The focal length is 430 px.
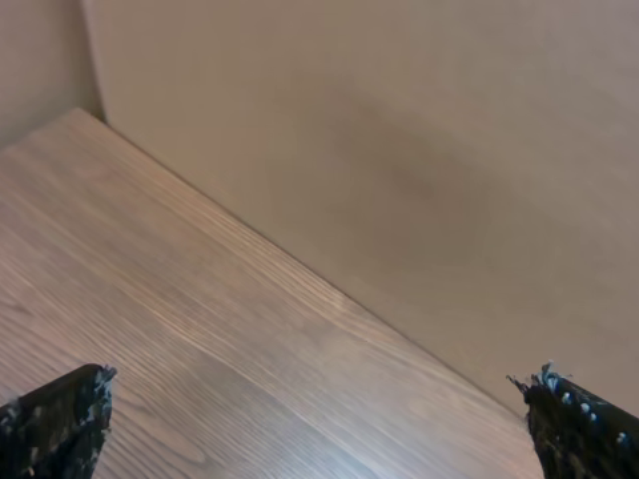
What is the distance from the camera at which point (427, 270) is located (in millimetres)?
469

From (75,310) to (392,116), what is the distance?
0.417m

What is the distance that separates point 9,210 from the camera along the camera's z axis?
0.552 meters

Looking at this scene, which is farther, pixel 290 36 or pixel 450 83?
pixel 290 36

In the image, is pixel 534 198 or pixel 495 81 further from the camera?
pixel 534 198

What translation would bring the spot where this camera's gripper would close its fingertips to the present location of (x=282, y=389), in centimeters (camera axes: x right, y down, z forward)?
(-4.4, 14.3, 41.4)

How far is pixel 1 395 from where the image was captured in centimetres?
44.5

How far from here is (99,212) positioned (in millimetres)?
579

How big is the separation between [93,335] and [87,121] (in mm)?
341

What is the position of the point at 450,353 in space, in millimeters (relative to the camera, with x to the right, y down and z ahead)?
(166, 144, 544)

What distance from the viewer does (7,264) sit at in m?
0.516

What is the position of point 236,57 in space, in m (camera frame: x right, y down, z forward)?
(-0.082, -0.180, 0.429)

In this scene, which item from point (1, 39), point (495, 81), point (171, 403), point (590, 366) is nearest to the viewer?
point (495, 81)

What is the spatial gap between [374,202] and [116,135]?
16.98 inches

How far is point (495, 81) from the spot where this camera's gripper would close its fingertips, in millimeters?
282

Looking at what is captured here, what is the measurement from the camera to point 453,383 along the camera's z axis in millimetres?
557

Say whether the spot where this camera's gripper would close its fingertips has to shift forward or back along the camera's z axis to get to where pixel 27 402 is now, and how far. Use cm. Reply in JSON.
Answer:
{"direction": "back", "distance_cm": 2.0}

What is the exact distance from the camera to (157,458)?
446 millimetres

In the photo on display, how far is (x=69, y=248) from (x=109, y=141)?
18.5 cm

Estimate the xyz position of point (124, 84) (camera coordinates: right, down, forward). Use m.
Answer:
(-0.258, -0.205, 0.573)

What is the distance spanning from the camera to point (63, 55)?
2.017 feet

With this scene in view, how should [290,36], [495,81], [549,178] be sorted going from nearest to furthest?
1. [495,81]
2. [549,178]
3. [290,36]

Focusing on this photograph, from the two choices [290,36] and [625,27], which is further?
[290,36]

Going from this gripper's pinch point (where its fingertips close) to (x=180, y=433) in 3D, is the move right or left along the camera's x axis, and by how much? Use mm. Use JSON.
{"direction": "left", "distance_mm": 149}

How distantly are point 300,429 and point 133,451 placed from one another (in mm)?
175

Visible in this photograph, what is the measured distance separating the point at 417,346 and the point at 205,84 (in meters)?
0.416

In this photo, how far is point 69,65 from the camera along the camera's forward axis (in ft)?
2.059
